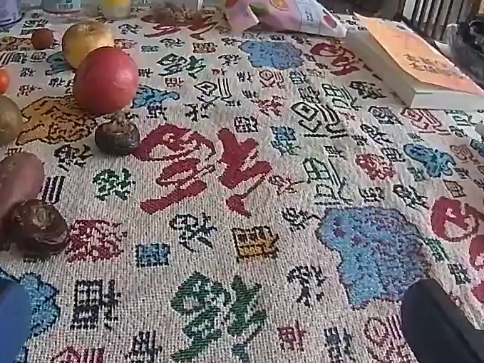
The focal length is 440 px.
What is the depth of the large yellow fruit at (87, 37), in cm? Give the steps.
Actual size ~ 6.4 cm
Opposite edges: (62, 53), (107, 26)
Size in pixels = sqrt((107 - 62)**2 + (53 - 26)**2) = 52 px
Distance = focal length * actual size / size in pixels = 440 * 6.4 / 52 = 54.2 cm
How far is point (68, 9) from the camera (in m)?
0.638
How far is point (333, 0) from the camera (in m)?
2.309
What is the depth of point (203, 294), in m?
0.280
